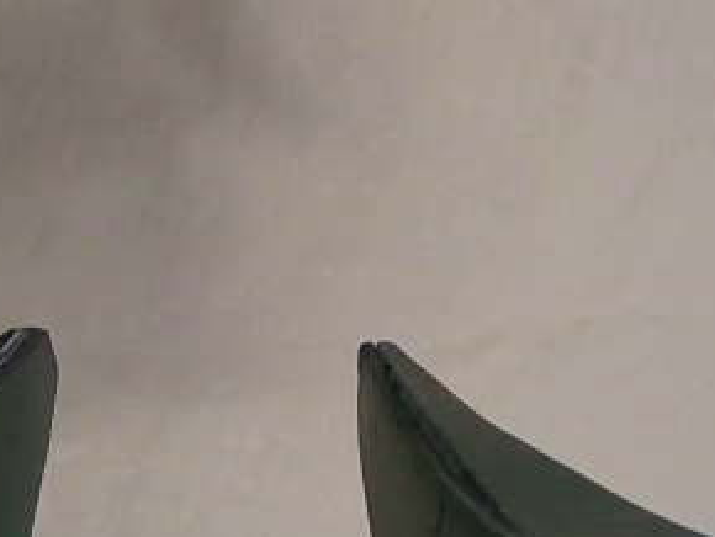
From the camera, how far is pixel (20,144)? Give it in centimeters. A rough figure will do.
18 cm
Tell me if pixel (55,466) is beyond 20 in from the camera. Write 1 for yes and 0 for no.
0
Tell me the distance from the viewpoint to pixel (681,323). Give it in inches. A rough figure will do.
12 in
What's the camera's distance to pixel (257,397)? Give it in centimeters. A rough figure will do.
24 cm
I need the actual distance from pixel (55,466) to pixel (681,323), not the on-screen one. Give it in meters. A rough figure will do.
0.18 m
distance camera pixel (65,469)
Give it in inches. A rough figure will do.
9 in
